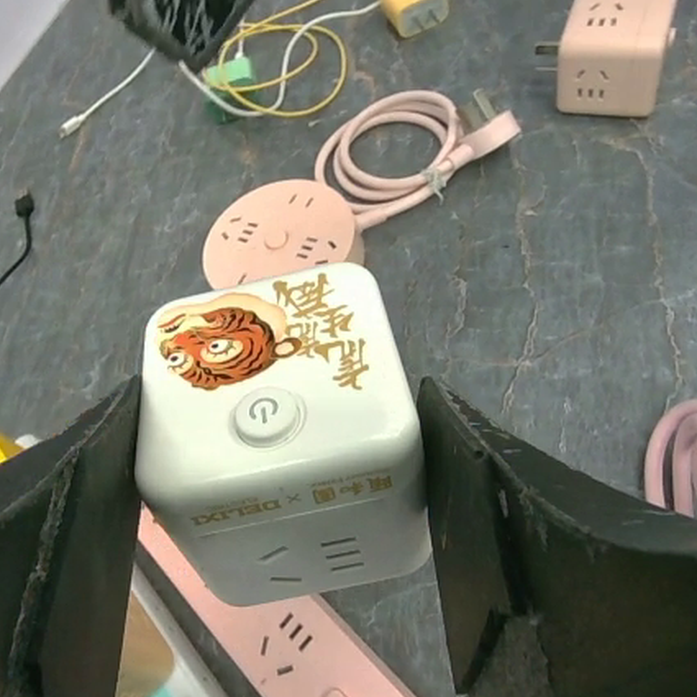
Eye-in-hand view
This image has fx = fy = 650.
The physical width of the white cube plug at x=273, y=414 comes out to 0.054 metres.
